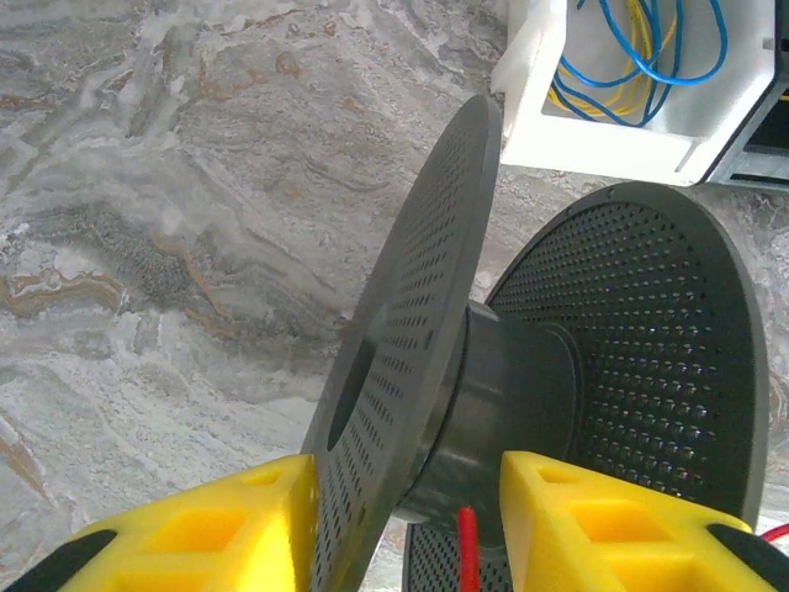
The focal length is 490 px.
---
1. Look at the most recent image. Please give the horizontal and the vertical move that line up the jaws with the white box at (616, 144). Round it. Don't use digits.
Twelve centimetres right; three centimetres up
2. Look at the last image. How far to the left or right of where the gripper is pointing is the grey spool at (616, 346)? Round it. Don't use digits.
Six centimetres right
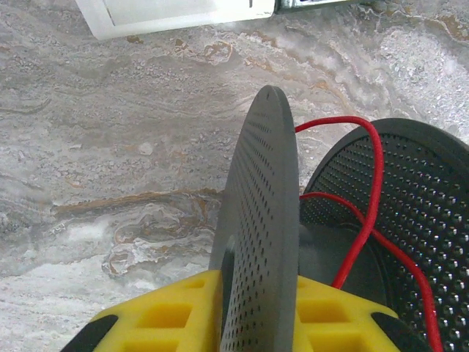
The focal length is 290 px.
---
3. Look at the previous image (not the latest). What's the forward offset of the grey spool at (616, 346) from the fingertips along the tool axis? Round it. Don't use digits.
Five centimetres
